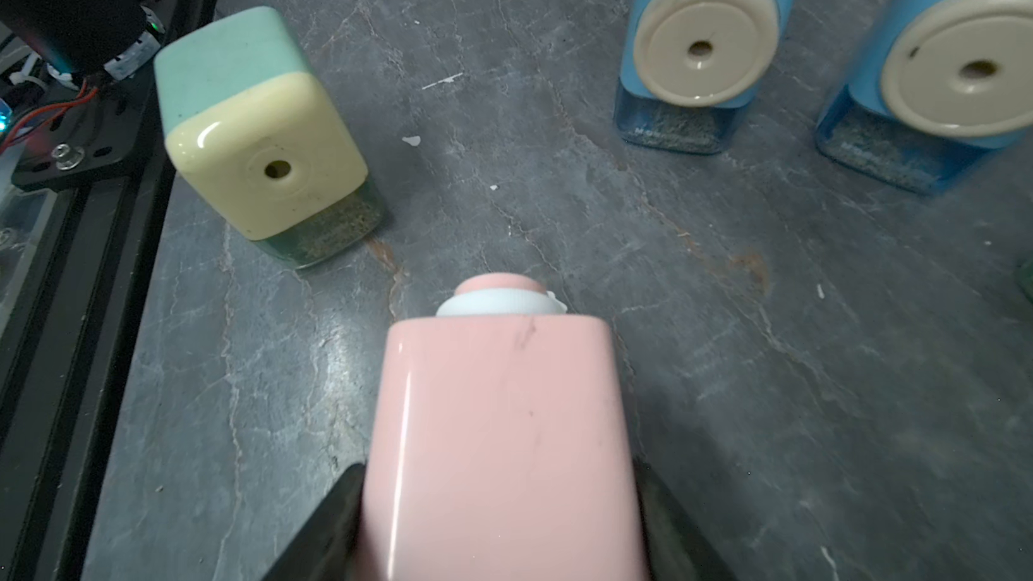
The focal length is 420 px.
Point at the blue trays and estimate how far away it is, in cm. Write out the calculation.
Location: (671, 128)
Endpoints: (614, 111), (730, 133)
Size in the image = √((730 − 614)² + (133 − 111)²) = 118 px
Physical size ≈ 5.3 cm
Distance = focal length × physical size / size in the image = 420 × 5.3 / 118 = 18.9 cm
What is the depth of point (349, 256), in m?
0.201
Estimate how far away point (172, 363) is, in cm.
18.4
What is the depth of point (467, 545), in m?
0.072
